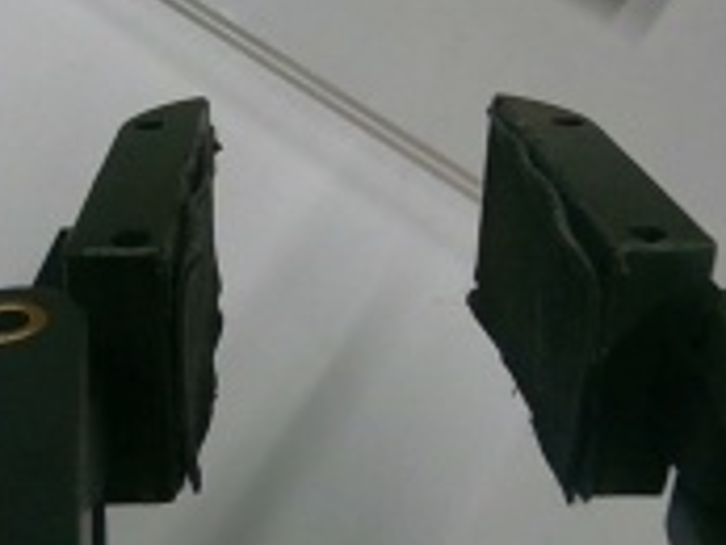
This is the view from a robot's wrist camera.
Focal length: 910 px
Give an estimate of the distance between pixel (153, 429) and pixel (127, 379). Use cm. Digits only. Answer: 0.6
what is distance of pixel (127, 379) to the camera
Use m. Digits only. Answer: 0.082
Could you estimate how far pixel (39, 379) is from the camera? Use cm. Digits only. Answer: 6.7
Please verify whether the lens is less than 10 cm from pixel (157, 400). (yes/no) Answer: yes
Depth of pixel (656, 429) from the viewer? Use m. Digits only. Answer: 0.089
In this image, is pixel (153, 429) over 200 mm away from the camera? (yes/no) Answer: no
